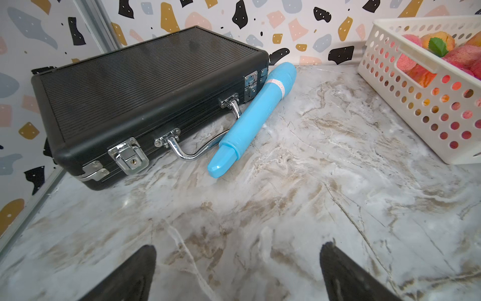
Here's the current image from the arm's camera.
Query: side-to-side offset of the black case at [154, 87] from fingertips
No need to be exact. Use a full sentence.
Result: The side-to-side move that centers the gripper on the black case is 10 cm to the left.
Query: Report the horizontal and vertical correction that brings the gripper in line with the blue cylinder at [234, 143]. No need to be exact. Use a full sentence.
Result: The gripper is lined up with the blue cylinder once it moves 0 cm to the left and 1 cm up.
Query: How far up or down in the gripper frame must the TCP shift to be aligned with the black case? No need to be exact. Use a full sentence.
Result: In the wrist camera image, the vertical offset of the black case from the gripper's pointing line is 7 cm up.
Query: Fingertips to the white basket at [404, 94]: how far? No need to be exact. Use a full sentence.
Result: Distance from the claw tips to the white basket is estimated at 32 cm.
Query: After a 20 cm push forward along its pointing axis, is the end effector still shy of the blue cylinder? Return a boolean.
Result: False
Query: How far away along the pointing direction is the black case from the gripper fingertips? No need to be exact. Use a full sentence.
Result: The forward distance from the fingertips along the gripper's axis to the black case is 16 cm.
